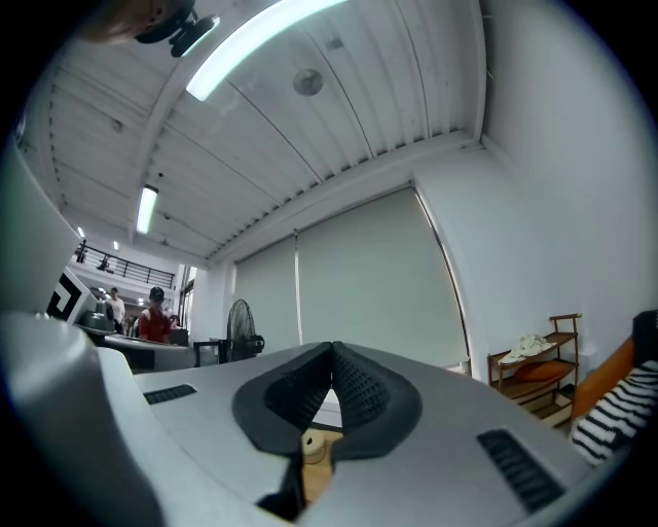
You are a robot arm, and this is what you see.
So how far away from us is pixel (227, 170) in this picture (meters)?
=> 1.85 m
quick check: pixel (254, 272) or pixel (365, 311) closer to cam?
=> Pixel (365, 311)
Which would the camera see as farther away: pixel (318, 299) or pixel (334, 119)?
=> Pixel (318, 299)
In the actual world, pixel (227, 170) is how far from pixel (377, 345) (meters)?
=> 3.10 m
is pixel (288, 138) further away than 2.5 m from cam
=> No
Tell me the distance from the camera to pixel (377, 345). (Unit: meters)
=> 1.63 m
Please estimate how far pixel (365, 311) lies from pixel (254, 272). (Unit: meters)
=> 2.52 m
